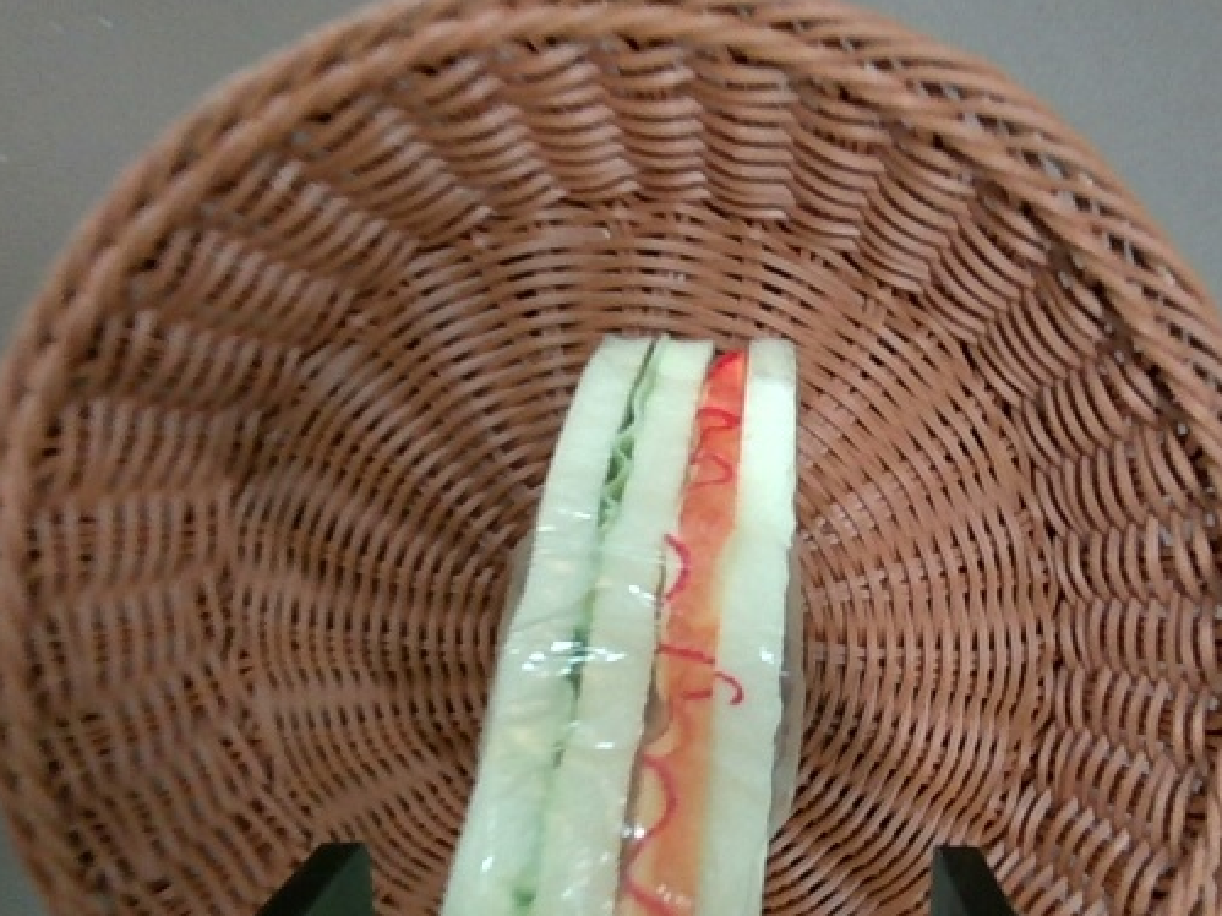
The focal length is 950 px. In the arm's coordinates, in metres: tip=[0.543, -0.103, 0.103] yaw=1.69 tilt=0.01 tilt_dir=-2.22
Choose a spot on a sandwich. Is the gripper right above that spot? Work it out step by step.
Sandwich: pixel (637, 743)
Where the gripper would land: (658, 860)
Gap right in the image ≈ -0.004 m
Gap up in the image ≈ 0.021 m
Image right, in the arm's axes = (cos(yaw), sin(yaw)) = (cos(1.69), sin(1.69)) = (-0.119, 0.993)
Image up, in the arm's axes = (-sin(yaw), cos(yaw)) = (-0.993, -0.119)
Move = gap right × image right + gap up × image up = -0.004 × (-0.119, 0.993) + 0.021 × (-0.993, -0.119) = (-0.020, -0.006) m
Goal = tip + move = (0.543, -0.103) + (-0.020, -0.006) = (0.523, -0.109) m
Length of the move = √((-0.020)² + (-0.006)²) = 0.021 m
Lined up (within 0.02 m)? 0.021 ≥ 0.02, so no
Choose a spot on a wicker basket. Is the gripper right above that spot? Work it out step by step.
Wicker basket: pixel (1117, 449)
Where the gripper would land: (658, 860)
Gap right in the image ≈ 0.100 m
Gap up in the image ≈ 0.067 m
Image right, in the arm's axes = (cos(yaw), sin(yaw)) = (cos(1.69), sin(1.69)) = (-0.119, 0.993)
Image up, in the arm's axes = (-sin(yaw), cos(yaw)) = (-0.993, -0.119)
Move = gap right × image right + gap up × image up = 0.100 × (-0.119, 0.993) + 0.067 × (-0.993, -0.119) = (-0.078, 0.091) m
Goal = tip + move = (0.543, -0.103) + (-0.078, 0.091) = (0.465, -0.012) m
Length of the move = √((-0.078)² + 0.091²) = 0.120 m
Lined up (within 0.02 m)? 0.120 ≥ 0.02, so no
